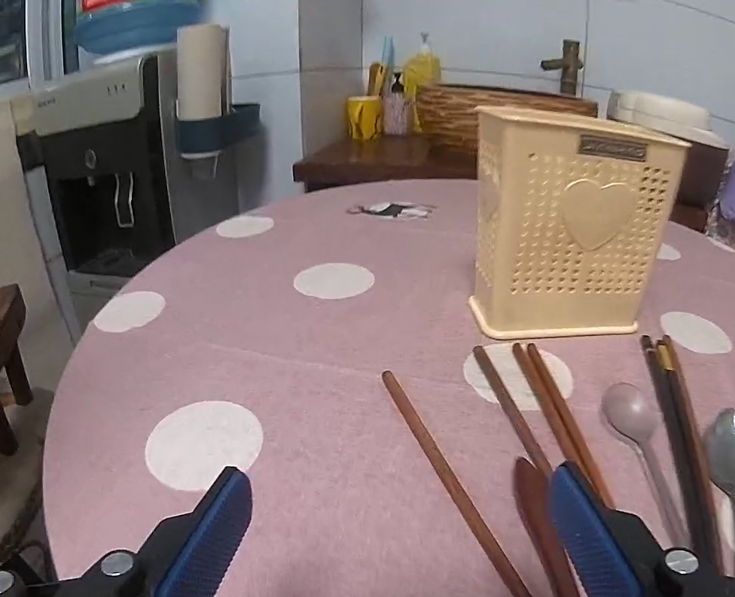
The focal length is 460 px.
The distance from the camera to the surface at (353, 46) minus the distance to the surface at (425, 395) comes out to 811 millimeters.
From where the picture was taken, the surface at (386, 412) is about 253 millimeters away.
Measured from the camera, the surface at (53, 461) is 215 millimeters away.
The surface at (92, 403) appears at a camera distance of 262 millimeters.
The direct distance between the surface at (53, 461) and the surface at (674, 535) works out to 338 millimeters.
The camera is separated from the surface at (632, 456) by 210 millimeters.
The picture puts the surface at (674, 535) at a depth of 161 millimeters.
